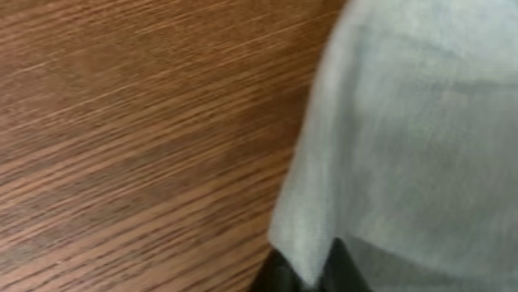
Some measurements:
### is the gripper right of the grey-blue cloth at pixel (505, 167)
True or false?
false

